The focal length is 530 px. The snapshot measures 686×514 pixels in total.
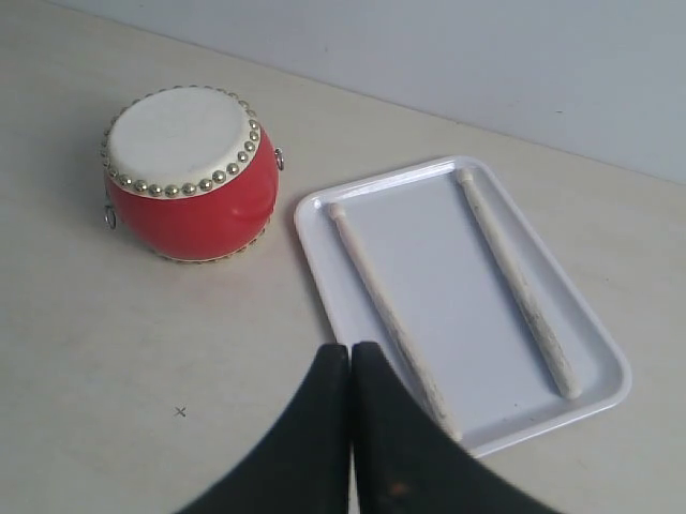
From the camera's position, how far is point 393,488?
0.065m

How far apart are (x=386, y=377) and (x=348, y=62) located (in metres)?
0.518

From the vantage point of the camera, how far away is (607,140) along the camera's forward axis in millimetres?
505

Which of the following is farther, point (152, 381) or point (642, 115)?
point (642, 115)

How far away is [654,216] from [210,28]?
512mm

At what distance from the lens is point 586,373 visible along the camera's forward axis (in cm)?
39.4

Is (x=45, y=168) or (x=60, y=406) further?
(x=45, y=168)

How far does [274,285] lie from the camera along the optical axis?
1.466 ft

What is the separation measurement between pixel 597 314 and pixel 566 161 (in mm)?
171

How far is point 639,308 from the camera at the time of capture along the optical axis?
427 mm

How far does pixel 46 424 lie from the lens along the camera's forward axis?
1.260 feet

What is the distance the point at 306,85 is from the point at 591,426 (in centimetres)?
44.0

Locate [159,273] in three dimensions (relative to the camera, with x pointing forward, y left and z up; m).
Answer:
(0.457, 0.157, -0.032)

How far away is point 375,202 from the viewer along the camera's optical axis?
0.497m

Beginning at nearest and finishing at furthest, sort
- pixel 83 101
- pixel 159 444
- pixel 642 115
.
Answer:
pixel 159 444
pixel 642 115
pixel 83 101

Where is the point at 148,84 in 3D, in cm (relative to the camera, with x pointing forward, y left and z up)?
(60.8, 22.1, 17.4)

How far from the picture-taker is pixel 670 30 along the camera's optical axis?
403 mm

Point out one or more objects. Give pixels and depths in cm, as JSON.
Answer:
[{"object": "drum", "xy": [191, 175], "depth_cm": 37.9}]
